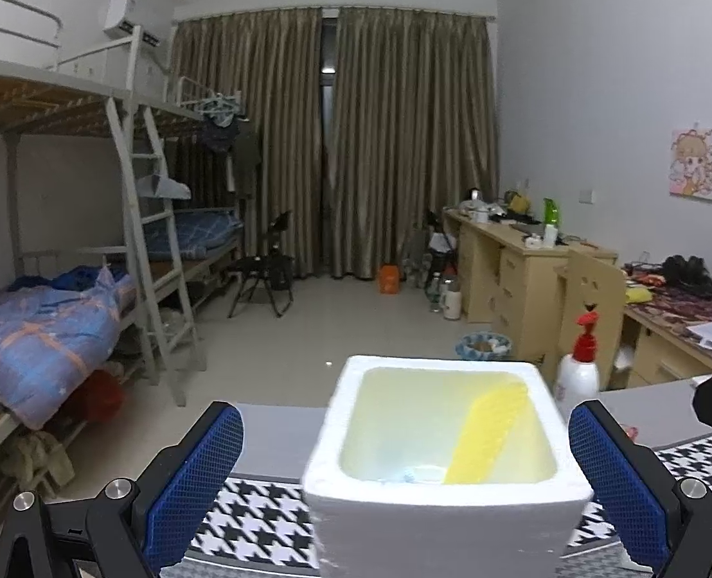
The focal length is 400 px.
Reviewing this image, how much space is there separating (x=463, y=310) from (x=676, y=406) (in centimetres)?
246.4

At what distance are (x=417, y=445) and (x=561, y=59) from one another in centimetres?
288.1

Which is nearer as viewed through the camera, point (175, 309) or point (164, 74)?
point (175, 309)

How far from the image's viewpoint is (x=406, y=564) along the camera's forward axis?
0.703 ft

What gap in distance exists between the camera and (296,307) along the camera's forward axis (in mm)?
3189

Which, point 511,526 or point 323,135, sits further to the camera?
point 323,135

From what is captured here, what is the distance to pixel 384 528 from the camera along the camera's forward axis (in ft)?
0.672

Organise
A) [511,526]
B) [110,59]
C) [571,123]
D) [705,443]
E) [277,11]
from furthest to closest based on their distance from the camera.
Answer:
1. [277,11]
2. [110,59]
3. [571,123]
4. [705,443]
5. [511,526]

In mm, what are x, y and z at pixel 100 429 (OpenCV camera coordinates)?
(-1237, 656, 1512)

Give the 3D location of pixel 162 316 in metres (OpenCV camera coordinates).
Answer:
(-1.188, 0.164, 2.210)

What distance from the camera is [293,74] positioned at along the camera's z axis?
11.254 feet

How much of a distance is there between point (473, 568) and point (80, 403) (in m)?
1.776

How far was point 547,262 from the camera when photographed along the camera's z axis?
1757 mm

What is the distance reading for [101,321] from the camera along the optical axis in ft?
4.067

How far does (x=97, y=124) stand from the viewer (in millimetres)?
2008

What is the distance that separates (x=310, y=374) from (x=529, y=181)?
2282 millimetres

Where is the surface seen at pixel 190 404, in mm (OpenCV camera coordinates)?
(-847, 576, 1820)

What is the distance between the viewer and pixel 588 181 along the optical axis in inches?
80.60

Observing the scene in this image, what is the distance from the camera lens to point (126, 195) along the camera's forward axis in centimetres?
164.1

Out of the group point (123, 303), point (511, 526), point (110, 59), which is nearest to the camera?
point (511, 526)

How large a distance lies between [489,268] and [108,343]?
234.6 centimetres

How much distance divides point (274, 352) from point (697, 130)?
2.563 meters

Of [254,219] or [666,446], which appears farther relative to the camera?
[254,219]
